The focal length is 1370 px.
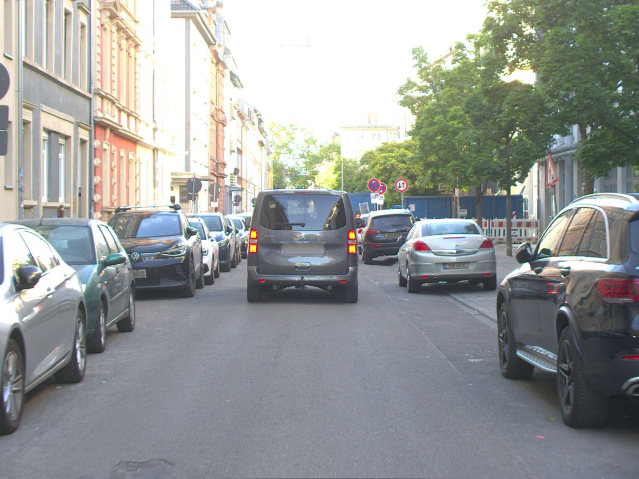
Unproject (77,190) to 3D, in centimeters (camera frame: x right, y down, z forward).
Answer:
(-665, -134, 3766)

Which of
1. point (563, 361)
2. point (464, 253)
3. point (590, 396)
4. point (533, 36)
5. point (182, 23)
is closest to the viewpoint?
point (590, 396)

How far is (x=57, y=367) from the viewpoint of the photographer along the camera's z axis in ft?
34.9

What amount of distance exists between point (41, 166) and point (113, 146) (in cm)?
974

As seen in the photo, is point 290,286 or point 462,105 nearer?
point 290,286

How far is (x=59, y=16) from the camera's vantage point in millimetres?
34588

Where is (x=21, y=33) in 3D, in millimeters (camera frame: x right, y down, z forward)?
(-6427, -4422, 29537)

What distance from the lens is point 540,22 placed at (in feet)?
93.1

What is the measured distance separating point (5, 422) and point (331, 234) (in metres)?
13.0

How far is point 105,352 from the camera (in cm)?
1469

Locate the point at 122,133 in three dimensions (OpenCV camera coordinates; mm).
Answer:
(-6214, -3323, 43213)

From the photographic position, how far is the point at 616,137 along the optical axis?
25.6 metres

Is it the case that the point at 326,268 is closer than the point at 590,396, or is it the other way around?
the point at 590,396

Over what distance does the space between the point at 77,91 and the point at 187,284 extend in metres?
14.1

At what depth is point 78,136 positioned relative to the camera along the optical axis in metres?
37.6

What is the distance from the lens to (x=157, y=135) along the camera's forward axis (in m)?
54.1

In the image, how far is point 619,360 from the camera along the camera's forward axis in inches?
352

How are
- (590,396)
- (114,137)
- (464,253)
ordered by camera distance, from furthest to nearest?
(114,137), (464,253), (590,396)

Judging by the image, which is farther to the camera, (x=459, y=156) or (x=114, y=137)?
(x=459, y=156)

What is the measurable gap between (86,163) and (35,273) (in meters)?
28.3

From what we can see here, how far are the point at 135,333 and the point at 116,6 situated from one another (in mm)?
26384

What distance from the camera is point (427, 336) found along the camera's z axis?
661 inches

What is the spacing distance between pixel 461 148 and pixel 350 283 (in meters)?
28.8
